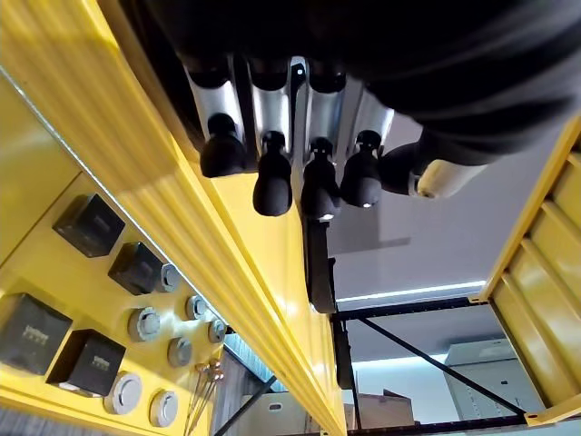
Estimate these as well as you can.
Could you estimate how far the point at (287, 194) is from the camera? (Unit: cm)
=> About 10.3cm.
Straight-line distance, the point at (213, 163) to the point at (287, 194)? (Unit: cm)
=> About 2.8cm.
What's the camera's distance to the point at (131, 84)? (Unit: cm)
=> About 8.7cm.
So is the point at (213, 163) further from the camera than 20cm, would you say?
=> No.
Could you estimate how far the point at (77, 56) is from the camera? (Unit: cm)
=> About 8.1cm.
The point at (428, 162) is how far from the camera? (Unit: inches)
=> About 3.4in.
